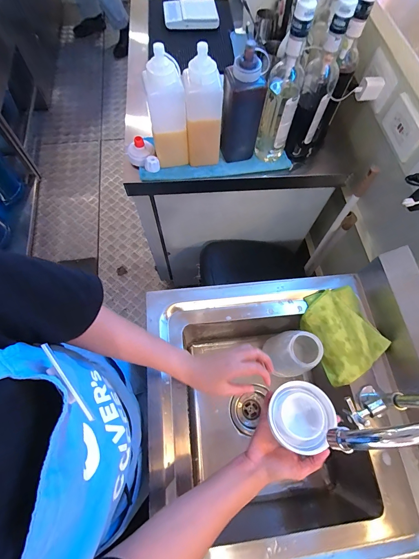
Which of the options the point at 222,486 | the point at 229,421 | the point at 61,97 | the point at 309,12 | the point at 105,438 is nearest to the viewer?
the point at 105,438

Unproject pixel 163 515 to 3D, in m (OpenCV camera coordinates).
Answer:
(-0.059, 0.302, 0.350)

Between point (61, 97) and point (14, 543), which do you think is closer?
point (14, 543)

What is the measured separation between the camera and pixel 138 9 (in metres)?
1.11

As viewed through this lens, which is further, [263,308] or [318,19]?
[318,19]

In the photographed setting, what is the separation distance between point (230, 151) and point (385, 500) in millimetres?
771

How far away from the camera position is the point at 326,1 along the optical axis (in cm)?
64.3

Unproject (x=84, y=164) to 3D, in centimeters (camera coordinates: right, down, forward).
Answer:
(-78.8, -72.4, 179.1)

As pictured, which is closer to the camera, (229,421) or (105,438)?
(105,438)

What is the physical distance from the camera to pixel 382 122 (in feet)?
2.06

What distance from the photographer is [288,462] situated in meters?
0.40

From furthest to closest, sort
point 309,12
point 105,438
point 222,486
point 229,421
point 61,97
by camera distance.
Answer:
point 61,97
point 229,421
point 309,12
point 222,486
point 105,438

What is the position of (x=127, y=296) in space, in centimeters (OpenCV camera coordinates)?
(-41.6, 9.0, 142.1)

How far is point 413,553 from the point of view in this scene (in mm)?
408

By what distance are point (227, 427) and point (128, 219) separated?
1.30 meters

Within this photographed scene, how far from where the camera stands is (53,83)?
1.91 m

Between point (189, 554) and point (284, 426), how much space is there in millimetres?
196

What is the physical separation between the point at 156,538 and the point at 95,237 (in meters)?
1.46

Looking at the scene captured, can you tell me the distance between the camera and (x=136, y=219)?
163.1cm

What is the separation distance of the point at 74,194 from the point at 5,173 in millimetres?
349

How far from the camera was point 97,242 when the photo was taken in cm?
154.9

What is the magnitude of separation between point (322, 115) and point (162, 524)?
2.692 ft

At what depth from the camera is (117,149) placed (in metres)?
1.80
